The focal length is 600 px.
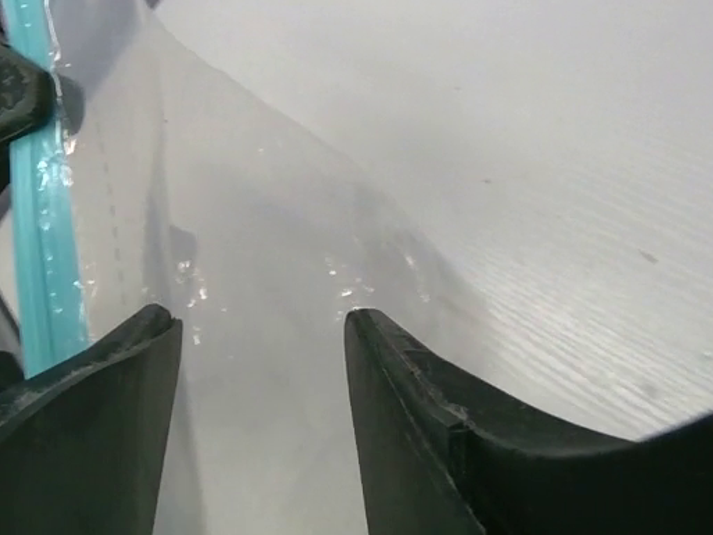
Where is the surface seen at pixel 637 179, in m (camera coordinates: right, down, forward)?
(0.136, -0.044, 0.315)

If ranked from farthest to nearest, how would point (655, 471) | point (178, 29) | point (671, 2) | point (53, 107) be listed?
point (178, 29) > point (671, 2) > point (53, 107) > point (655, 471)

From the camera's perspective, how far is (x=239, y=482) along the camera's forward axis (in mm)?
352

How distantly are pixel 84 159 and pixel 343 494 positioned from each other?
9.48 inches

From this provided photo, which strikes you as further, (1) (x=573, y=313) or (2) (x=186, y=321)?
(2) (x=186, y=321)

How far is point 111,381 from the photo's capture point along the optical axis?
0.092 meters

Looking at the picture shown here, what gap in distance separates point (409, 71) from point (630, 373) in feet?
0.747

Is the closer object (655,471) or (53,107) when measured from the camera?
(655,471)

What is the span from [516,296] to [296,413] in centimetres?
13.9

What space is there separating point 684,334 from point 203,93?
0.378m

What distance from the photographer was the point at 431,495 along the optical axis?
0.077 meters

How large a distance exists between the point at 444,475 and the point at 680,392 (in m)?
0.243

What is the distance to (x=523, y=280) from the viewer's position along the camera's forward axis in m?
0.323

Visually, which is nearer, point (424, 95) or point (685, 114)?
point (685, 114)

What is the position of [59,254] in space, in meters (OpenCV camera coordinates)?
(-0.071, -0.003, 0.136)

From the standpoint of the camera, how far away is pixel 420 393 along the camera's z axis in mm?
92

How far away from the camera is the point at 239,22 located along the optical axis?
0.501 meters

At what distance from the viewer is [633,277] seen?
0.989 feet

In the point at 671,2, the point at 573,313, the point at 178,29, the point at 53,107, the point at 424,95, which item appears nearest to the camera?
the point at 53,107

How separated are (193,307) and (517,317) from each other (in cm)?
21.4

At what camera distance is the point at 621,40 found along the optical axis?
13.54 inches

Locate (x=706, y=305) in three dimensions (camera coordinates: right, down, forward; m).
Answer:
(0.151, 0.016, 0.285)

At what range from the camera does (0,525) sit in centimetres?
5.0
